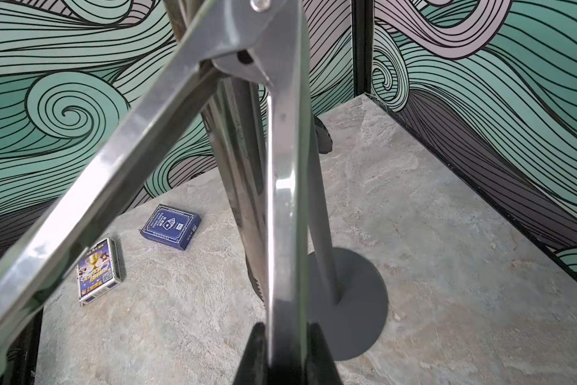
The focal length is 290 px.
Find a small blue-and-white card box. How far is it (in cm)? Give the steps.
Pixel: (169, 228)
Edges: (164, 244), (176, 209)
Size in the image = sqrt((176 - 164)^2 + (244 - 209)^2) = 37 px
Actual size ≈ 6.2 cm
Distance from the camera = focal length * actual size / size in the image = 290 * 6.2 / 37 = 48.6 cm
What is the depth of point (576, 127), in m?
0.320
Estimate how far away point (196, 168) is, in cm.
64.1
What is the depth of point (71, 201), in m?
0.086
